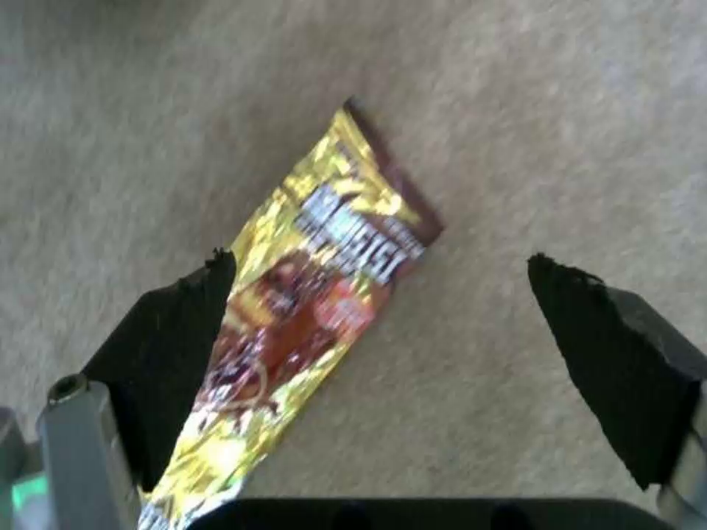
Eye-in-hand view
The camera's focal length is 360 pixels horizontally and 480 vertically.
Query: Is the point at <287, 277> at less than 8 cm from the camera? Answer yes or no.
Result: No.
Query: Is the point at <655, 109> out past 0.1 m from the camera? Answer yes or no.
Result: Yes.
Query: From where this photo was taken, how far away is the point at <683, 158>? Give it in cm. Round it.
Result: Approx. 20 cm.
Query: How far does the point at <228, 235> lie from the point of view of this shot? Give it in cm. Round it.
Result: Approx. 19 cm.
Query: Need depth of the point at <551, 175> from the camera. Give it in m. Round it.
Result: Approx. 0.20 m.
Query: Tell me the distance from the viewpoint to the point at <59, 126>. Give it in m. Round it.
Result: Approx. 0.20 m.
